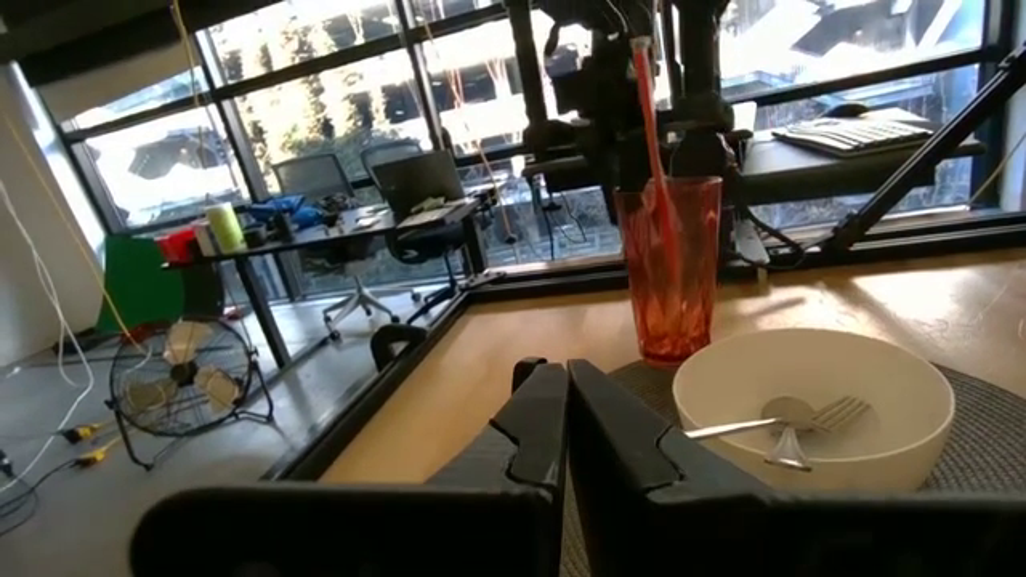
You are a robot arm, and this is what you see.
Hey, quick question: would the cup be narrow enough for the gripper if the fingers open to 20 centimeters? Yep
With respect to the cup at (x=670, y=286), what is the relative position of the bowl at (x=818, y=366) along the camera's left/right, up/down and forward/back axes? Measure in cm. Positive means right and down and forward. (+8.2, +6.0, -8.9)
